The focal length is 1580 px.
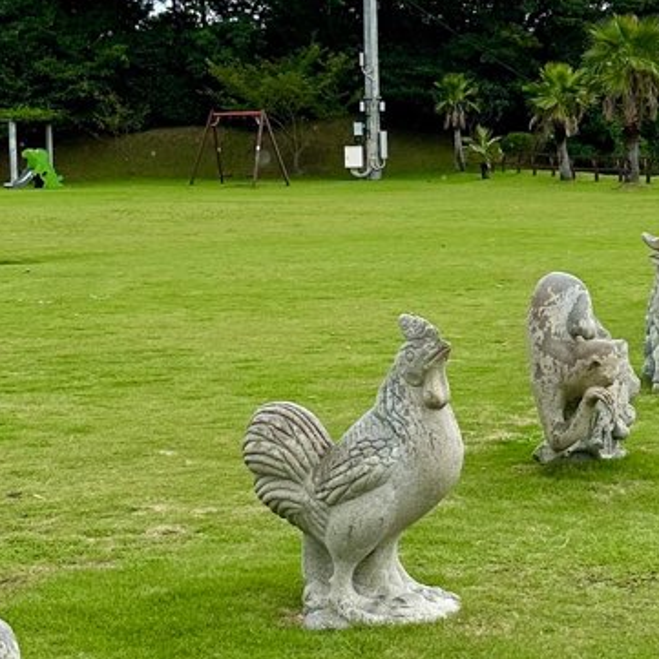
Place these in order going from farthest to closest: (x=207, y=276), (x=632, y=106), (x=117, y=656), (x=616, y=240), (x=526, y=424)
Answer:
1. (x=632, y=106)
2. (x=616, y=240)
3. (x=207, y=276)
4. (x=526, y=424)
5. (x=117, y=656)

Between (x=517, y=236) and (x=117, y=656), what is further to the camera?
(x=517, y=236)

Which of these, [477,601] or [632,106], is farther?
[632,106]

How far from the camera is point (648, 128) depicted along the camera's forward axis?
183 ft

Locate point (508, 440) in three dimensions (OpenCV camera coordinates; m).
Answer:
(1.24, 0.77, 10.92)

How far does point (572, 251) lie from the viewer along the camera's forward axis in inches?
971

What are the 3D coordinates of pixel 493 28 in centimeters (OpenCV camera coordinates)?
(573, -1050, 5609)

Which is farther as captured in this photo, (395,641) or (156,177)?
(156,177)

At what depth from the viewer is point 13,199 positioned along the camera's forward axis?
39523 mm

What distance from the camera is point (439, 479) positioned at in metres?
6.78

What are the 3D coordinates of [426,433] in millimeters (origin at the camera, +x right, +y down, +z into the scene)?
(416, 447, 6779)

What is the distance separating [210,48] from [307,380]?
44052 mm

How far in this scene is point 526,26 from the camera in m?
56.7

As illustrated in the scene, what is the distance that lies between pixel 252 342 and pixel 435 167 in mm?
41658

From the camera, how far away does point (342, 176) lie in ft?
177

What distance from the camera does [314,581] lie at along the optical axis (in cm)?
697

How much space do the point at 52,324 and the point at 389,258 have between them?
26.0 feet

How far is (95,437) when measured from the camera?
11116 mm

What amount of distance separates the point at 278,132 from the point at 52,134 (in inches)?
313

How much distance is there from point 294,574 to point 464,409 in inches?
183

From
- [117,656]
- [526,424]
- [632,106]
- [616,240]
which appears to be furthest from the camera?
[632,106]

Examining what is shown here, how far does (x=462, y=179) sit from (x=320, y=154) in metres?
8.98

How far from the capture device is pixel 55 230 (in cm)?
2934
